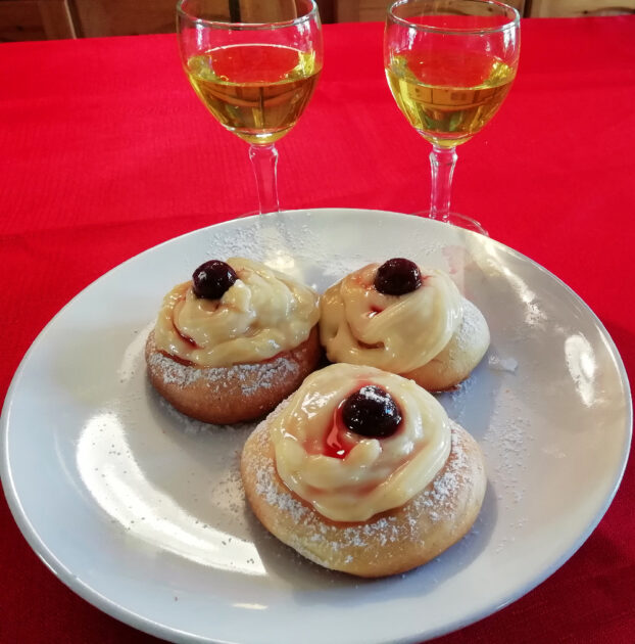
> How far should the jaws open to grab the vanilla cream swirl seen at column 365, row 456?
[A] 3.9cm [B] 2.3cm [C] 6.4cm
C
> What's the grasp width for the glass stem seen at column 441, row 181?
1.1cm
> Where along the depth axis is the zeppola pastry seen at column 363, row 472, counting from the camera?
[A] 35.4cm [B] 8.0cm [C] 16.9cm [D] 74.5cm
A
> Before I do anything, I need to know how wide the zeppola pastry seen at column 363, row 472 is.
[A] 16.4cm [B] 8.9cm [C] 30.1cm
B
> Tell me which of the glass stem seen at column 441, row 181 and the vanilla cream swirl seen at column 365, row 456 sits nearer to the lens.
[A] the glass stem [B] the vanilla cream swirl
B
